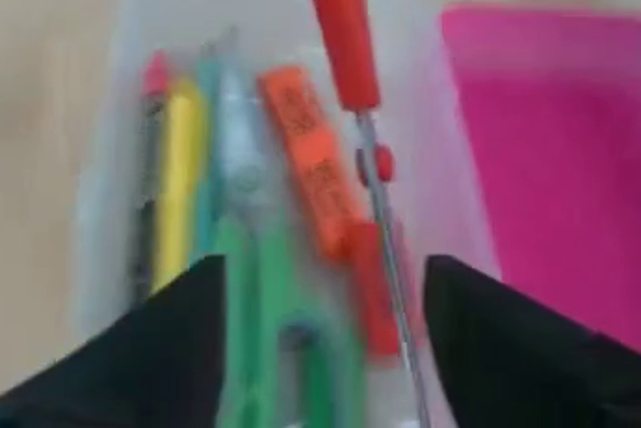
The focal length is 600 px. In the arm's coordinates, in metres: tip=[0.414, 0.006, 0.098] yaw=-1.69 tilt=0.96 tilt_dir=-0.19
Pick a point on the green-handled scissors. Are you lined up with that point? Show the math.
Green-handled scissors: at (283, 321)
Where the gripper would land if lowered straight down: (268, 399)
Offset right in the picture ~ 0.004 m
Offset up in the picture ~ 0.025 m
Picture right, in the arm's axes = (cos(yaw), sin(yaw)) = (cos(-1.69), sin(-1.69)) = (-0.119, -0.993)
Picture up, in the arm's axes = (-sin(yaw), cos(yaw)) = (0.993, -0.119)
Move = offset right * picture right + offset up * picture up = 0.004 * (-0.119, -0.993) + 0.025 * (0.993, -0.119) = (0.024, -0.007) m
New position = tip + move = (0.414, 0.006) + (0.024, -0.007) = (0.438, -0.001) m
Length of the move = sqrt(0.024**2 + (-0.007)**2) = 0.025 m
Lined up (within 0.02 m)? 0.025 >= 0.02, so no
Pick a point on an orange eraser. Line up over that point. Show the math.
Orange eraser: at (324, 179)
Where the gripper would land if lowered straight down: (268, 399)
Offset right in the picture ~ 0.022 m
Offset up in the picture ~ 0.085 m
Picture right, in the arm's axes = (cos(yaw), sin(yaw)) = (cos(-1.69), sin(-1.69)) = (-0.119, -0.993)
Picture up, in the arm's axes = (-sin(yaw), cos(yaw)) = (0.993, -0.119)
Move = offset right * picture right + offset up * picture up = 0.022 * (-0.119, -0.993) + 0.085 * (0.993, -0.119) = (0.082, -0.032) m
New position = tip + move = (0.414, 0.006) + (0.082, -0.032) = (0.496, -0.026) m
Length of the move = sqrt(0.082**2 + (-0.032)**2) = 0.088 m
Lined up before the move (within 0.02 m)? 0.088 >= 0.02, so no
